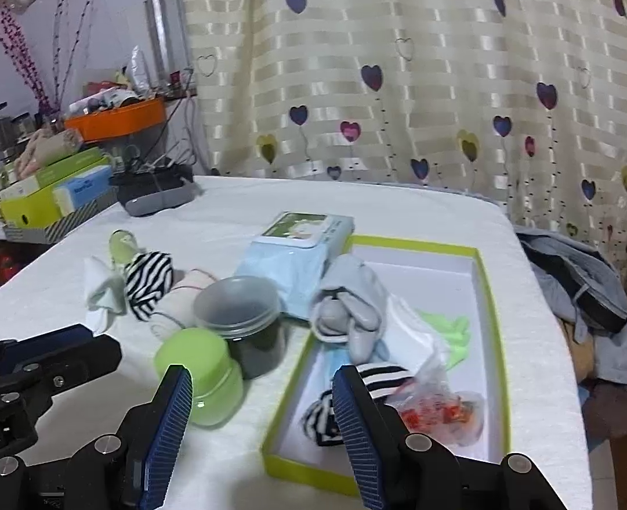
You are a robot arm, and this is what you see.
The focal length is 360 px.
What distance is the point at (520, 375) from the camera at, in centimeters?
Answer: 25.8 centimeters
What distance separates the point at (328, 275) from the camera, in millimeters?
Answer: 271 millimeters
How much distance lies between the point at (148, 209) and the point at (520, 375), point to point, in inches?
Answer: 24.2 inches
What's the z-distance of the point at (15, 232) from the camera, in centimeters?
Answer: 59.3 centimeters
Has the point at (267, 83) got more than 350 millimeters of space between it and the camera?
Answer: yes
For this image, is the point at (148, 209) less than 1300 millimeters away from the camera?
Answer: yes
